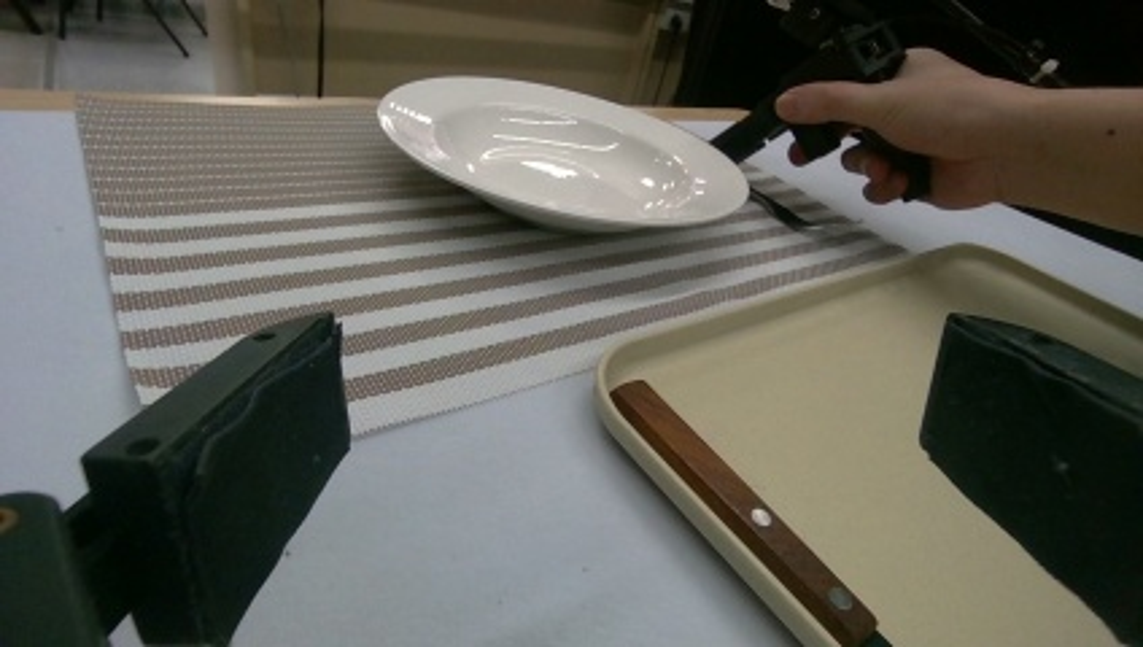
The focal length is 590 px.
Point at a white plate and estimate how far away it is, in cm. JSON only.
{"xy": [578, 163], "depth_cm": 39.2}
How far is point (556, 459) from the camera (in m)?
0.186
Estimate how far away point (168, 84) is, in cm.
218.1
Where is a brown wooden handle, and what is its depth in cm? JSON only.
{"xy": [750, 518], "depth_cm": 16.6}
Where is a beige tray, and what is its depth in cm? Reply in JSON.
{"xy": [791, 376], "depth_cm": 24.8}
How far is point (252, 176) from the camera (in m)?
0.294
